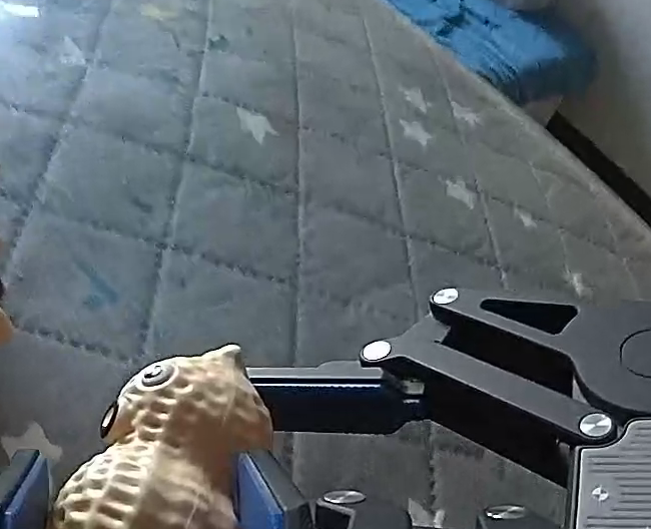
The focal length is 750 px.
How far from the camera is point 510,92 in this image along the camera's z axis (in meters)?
1.47

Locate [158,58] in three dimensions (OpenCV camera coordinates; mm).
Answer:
(-82, -106, 364)

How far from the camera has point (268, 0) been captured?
0.47 metres

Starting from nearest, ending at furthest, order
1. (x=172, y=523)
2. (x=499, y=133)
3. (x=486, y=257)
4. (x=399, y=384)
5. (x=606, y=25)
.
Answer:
(x=172, y=523), (x=399, y=384), (x=486, y=257), (x=499, y=133), (x=606, y=25)

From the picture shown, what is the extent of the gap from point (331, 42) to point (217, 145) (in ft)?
0.53

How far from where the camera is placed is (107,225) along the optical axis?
0.27m

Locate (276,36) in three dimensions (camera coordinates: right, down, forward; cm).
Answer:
(-2.5, -13.6, 43.1)

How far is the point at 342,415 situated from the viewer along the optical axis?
0.600ft

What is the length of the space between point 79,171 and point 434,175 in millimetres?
186

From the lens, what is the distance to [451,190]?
1.251ft

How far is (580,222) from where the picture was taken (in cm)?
42.3

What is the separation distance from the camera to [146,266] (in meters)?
0.26

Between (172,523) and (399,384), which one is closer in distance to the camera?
(172,523)

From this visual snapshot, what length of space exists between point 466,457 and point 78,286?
151 mm

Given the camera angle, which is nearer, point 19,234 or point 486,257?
point 19,234

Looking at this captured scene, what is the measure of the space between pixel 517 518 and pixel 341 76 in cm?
35.6

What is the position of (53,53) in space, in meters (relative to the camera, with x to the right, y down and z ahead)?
(-0.128, -0.104, 0.334)

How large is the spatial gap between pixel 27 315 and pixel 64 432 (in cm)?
4.5

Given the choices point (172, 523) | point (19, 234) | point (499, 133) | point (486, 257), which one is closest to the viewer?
point (172, 523)

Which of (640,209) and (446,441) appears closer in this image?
(446,441)

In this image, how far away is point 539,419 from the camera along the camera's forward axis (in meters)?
0.16

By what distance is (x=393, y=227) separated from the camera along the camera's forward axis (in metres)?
0.34

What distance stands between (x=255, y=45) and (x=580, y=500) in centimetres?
33.7
